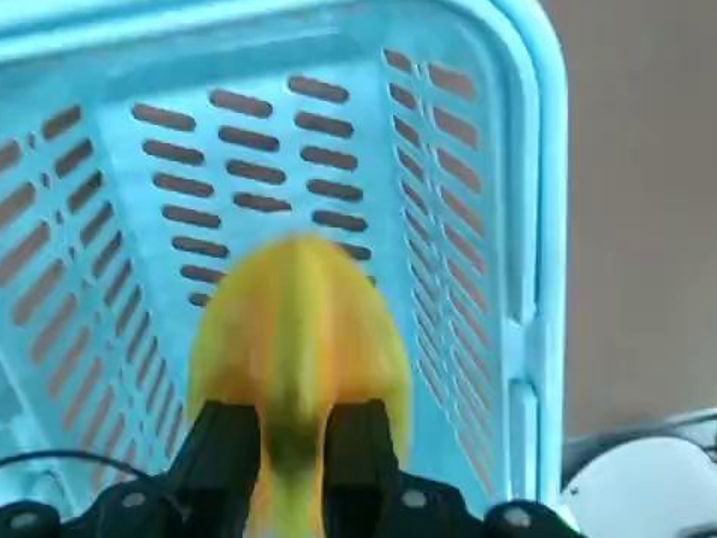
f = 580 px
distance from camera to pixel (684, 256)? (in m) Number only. 0.449
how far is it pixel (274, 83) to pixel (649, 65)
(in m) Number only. 0.240
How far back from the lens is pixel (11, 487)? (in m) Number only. 0.231
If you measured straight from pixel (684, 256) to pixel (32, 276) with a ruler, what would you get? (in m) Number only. 0.437
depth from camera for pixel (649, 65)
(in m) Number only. 0.375
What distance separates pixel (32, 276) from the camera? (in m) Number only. 0.247
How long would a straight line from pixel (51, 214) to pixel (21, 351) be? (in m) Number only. 0.070
